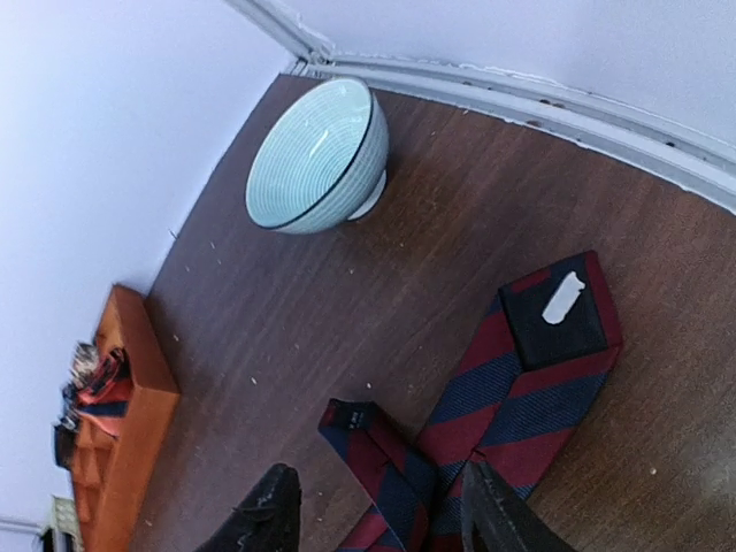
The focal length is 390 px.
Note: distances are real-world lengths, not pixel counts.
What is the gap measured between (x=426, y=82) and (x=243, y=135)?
0.859 feet

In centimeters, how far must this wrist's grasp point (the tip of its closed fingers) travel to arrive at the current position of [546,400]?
9.0

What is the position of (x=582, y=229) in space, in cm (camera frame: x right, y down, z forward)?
(9.9, -2.1, 16.7)

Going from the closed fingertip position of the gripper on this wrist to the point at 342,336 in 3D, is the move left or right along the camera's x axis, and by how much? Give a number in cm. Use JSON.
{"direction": "left", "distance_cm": 2.1}

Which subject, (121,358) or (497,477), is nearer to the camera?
(497,477)

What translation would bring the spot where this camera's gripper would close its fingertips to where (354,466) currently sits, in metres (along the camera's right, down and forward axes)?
(-0.010, 0.036, 0.077)

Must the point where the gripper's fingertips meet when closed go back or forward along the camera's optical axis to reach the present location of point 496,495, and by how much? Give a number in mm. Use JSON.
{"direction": "back", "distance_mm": 20}

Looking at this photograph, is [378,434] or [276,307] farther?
[276,307]

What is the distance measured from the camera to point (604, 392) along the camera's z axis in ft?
0.453

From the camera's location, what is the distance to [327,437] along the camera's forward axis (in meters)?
0.183

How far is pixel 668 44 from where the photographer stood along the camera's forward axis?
0.139 m

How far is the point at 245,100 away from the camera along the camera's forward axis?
0.492 metres

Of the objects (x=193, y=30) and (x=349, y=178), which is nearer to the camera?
(x=349, y=178)

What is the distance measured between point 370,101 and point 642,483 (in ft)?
0.750

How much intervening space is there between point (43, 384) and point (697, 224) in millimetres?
815

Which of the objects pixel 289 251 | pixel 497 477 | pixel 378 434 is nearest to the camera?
pixel 497 477

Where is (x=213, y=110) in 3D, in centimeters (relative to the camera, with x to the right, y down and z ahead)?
(-22.0, -22.3, 47.5)

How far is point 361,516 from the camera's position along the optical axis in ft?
0.610

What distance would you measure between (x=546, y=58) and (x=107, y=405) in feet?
1.612

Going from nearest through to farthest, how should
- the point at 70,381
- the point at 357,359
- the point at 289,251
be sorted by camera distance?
the point at 357,359
the point at 289,251
the point at 70,381

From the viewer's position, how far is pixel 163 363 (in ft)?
1.264

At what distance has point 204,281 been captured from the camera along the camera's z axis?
0.388 meters

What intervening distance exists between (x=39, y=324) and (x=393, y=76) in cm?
60.6

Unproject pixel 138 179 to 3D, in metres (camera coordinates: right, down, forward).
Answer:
(-0.322, -0.128, 0.459)

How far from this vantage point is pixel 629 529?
10.9 centimetres

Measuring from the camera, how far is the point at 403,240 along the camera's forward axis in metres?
0.234

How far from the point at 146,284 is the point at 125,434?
27.4cm
